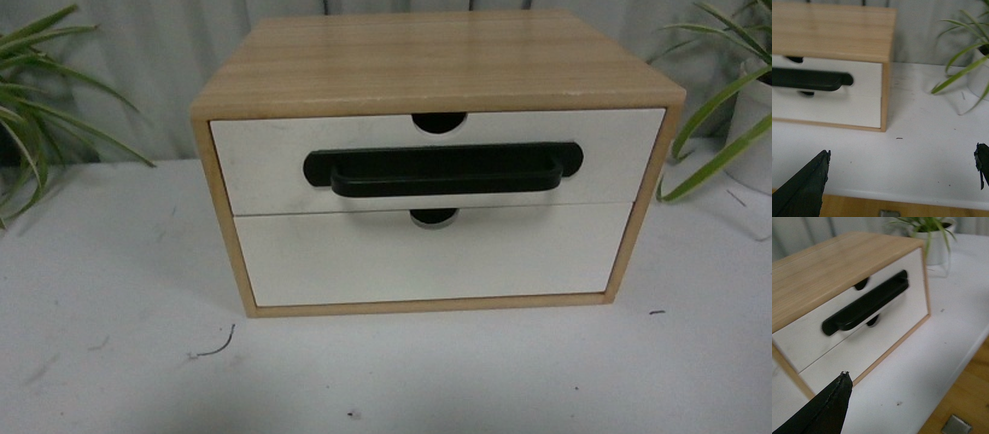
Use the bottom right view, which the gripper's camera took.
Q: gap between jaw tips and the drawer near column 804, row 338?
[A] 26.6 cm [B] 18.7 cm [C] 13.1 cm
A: A
